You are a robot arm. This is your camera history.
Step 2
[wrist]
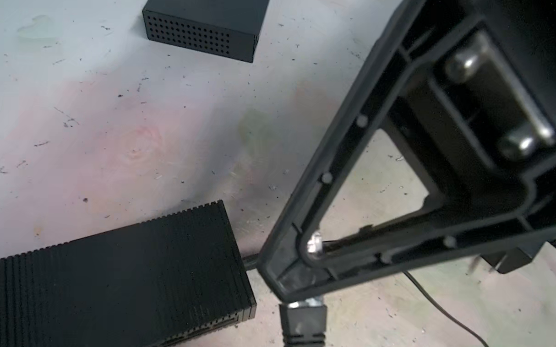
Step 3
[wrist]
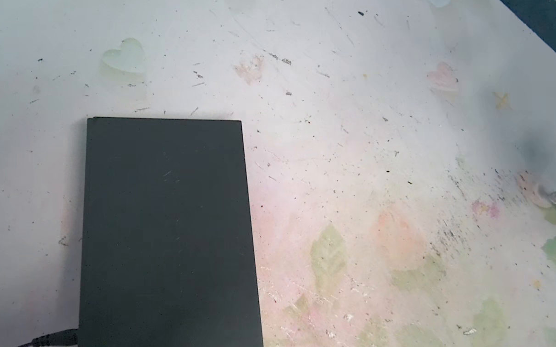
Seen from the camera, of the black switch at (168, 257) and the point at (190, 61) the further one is the point at (190, 61).
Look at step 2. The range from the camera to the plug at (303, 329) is 7.8 cm.
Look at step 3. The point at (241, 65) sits 28.5 cm from the camera.
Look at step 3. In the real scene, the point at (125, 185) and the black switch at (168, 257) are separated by 5.2 cm, point to point.
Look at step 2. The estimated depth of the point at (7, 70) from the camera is 26.0 cm.
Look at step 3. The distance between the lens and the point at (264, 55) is 29.6 cm.
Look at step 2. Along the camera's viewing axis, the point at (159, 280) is 15.6 cm out.
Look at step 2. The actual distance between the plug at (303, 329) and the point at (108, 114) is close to 23.7 cm.
